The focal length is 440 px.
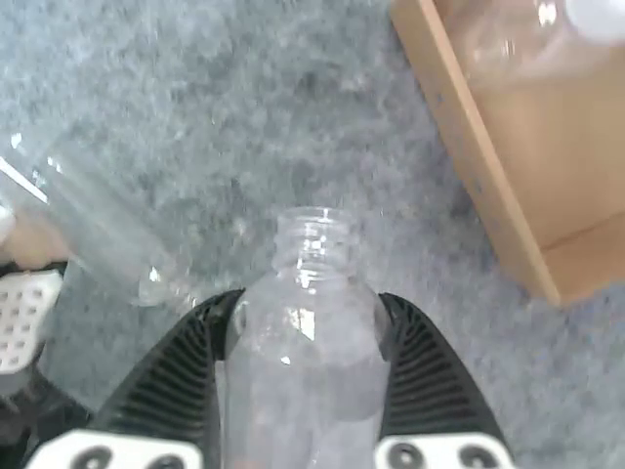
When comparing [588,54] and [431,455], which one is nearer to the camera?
[431,455]

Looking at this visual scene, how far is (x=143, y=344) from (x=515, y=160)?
0.23m

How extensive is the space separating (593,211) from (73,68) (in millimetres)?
282

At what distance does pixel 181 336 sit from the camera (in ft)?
0.35

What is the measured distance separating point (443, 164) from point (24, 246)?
0.23 metres

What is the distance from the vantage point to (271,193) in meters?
0.23

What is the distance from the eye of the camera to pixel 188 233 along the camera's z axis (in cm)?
23.8

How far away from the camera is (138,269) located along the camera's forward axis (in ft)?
0.79

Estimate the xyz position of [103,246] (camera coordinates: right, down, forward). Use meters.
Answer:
(-0.118, 0.006, 0.238)

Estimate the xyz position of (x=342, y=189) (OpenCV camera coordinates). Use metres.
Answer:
(0.011, -0.025, 0.236)

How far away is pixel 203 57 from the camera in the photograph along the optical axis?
0.22 m

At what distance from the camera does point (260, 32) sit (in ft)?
0.72

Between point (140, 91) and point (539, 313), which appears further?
point (539, 313)

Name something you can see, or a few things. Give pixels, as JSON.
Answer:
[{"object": "open bottle", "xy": [312, 249]}]

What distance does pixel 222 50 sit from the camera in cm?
22.0

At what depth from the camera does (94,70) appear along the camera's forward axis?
0.720 feet

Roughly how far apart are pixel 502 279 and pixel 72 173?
239 mm

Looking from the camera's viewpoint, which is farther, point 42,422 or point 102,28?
point 42,422
